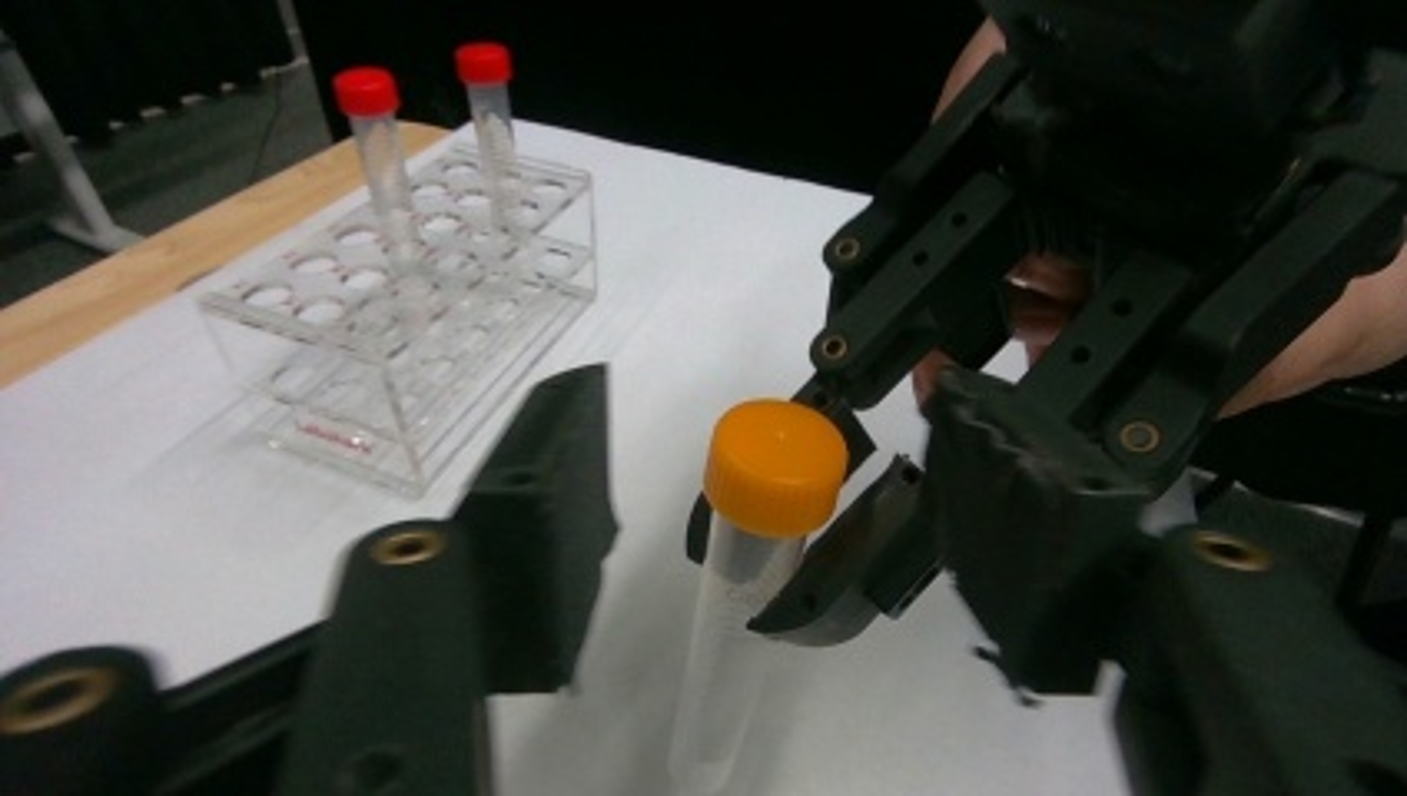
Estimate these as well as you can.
Input: Would moving the smooth round orange cap at x=774, y=475 rightward in the camera view bring it horizontally closer to the red cap at x=363, y=84? Return JSON.
Output: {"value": "no"}
Input: If the red cap at x=363, y=84 tows the smooth round orange cap at x=774, y=475 behind it, which way is the pair heading in the image, right or left? Return JSON.
Output: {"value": "left"}
Input: For which would a laser rangefinder at the camera measure a shorter light flight time: the smooth round orange cap at x=774, y=475 or the red cap at x=363, y=84? Return JSON.
Output: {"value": "the smooth round orange cap"}
Input: If objects in the photo were listed from top to bottom, which of the smooth round orange cap at x=774, y=475 or the red cap at x=363, y=84 would come earlier? Return JSON.
Output: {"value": "the red cap"}
